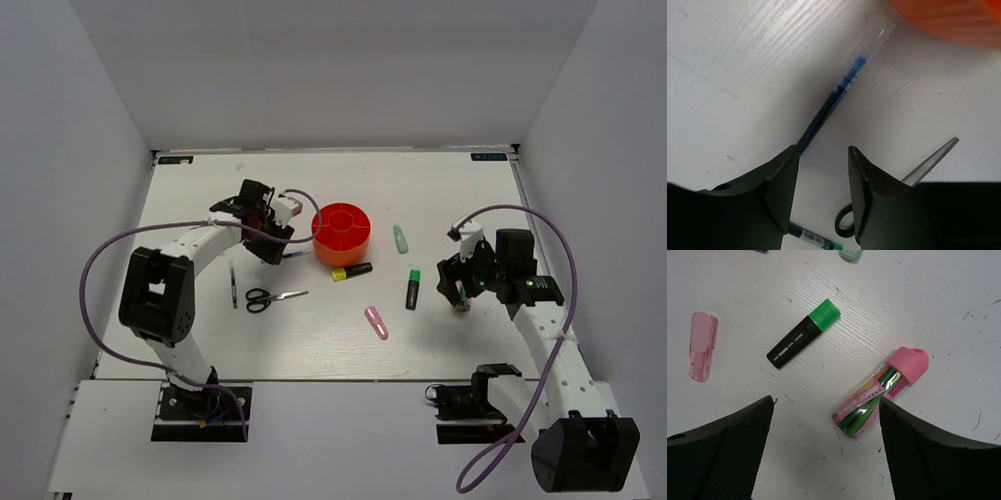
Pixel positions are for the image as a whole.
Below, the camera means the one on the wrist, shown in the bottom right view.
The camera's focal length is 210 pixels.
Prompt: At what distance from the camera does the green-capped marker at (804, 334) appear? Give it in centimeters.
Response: Roughly 24.8 cm.

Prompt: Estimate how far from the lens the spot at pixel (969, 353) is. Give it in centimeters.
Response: Approximately 26.5 cm.

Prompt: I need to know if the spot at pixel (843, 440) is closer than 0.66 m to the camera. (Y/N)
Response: Y

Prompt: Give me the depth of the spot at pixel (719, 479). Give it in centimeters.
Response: It's roughly 8.1 cm from the lens.

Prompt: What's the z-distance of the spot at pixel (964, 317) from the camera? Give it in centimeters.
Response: The spot at pixel (964, 317) sits about 26.1 cm away.

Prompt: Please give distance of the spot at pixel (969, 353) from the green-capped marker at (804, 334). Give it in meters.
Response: Straight line: 0.215 m.

